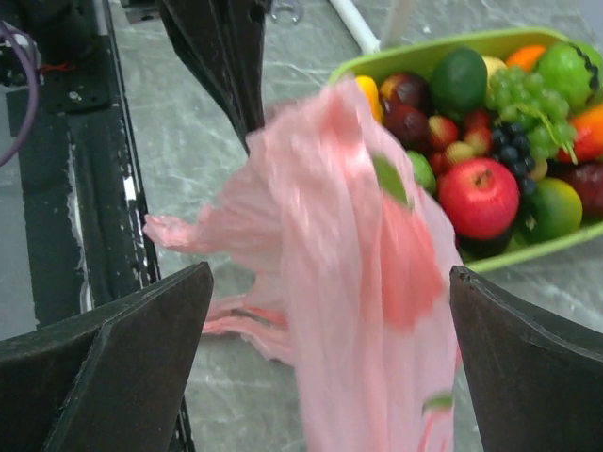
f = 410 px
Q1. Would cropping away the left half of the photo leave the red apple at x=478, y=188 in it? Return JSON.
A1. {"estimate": "yes"}

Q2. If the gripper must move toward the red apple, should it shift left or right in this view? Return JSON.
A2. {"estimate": "right"}

